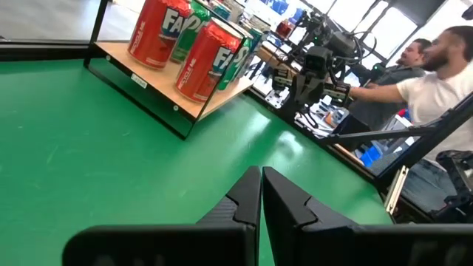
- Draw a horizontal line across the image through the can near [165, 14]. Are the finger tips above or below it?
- Below
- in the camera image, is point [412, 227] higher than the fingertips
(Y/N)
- N
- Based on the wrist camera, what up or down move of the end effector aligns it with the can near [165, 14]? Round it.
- Up by 10 centimetres
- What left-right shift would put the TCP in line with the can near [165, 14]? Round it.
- Left by 12 centimetres
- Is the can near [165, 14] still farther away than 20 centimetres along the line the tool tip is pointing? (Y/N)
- Y
